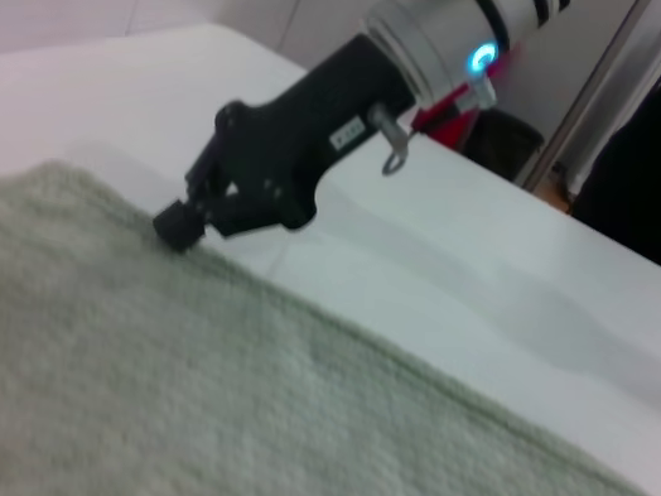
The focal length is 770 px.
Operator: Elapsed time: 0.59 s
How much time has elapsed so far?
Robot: 0.59 s have elapsed.
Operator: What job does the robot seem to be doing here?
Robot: It seems to be handling a towel, perhaps to fold it.
Operator: Report the depth difference of pixel (47, 221) with respect to pixel (236, 456). (in cm) Reply in plain English.
Robot: It's 7.9cm farther away.
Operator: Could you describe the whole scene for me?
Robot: A greyish-green cloth lies spread over a white tabletop, and a robot arm with a black gripper and a glowing blue light reaches in from the upper right. Behind the table there are pale panels, something red and a dark object, all rather blurry.
Operator: depth from camera for the towel near (197, 444)
(in cm) Reply in plain English.
Robot: 29.5cm from the camera.
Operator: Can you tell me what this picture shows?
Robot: A robot arm with a dark gripper is reaching down to the edge of a greyish-green towel on a white table.
Operator: Checking: how far is pixel (251, 490) from my camera right now (cm)? Reply in plain English.
Robot: Somewhere near 28.7cm.
Operator: What's the as-the-crow-flies distance from pixel (44, 129) to the towel near (197, 444) (cm)? Reply in plain English.
Robot: ~25.5cm
